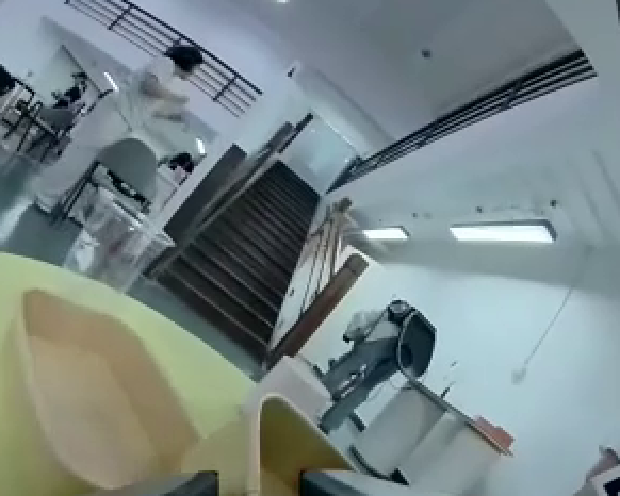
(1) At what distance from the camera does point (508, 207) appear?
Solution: 292 cm
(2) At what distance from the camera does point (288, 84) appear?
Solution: 308 cm
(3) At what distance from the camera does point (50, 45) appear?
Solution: 483 cm
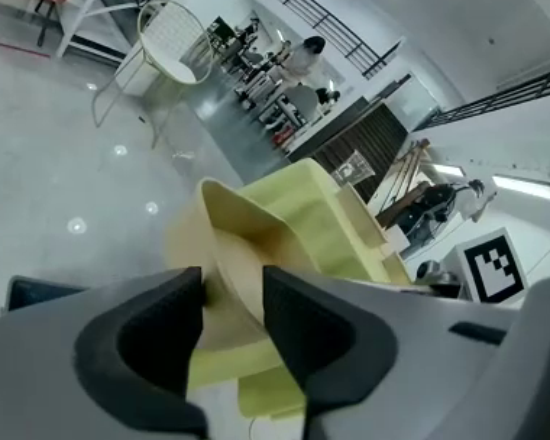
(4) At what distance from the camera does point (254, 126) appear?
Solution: 282 cm
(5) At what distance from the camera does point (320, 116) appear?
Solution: 273 cm
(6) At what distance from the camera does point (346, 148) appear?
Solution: 372 cm
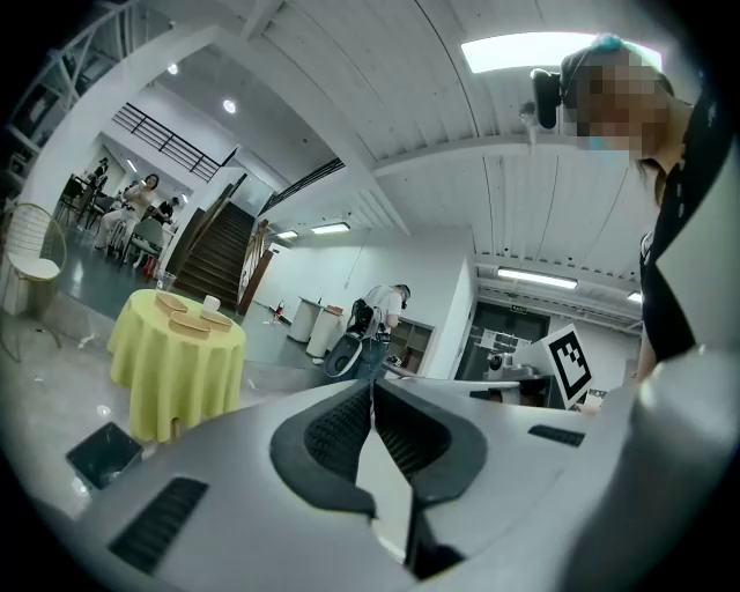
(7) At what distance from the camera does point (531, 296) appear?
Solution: 272 cm
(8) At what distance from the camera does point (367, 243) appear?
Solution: 332 cm
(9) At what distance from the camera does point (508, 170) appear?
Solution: 121 cm
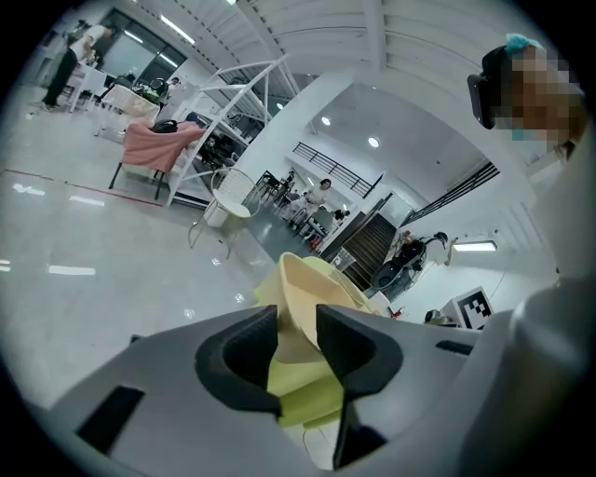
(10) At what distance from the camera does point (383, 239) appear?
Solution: 448 cm
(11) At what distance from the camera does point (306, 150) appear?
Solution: 714 cm
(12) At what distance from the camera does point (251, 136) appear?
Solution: 572 cm
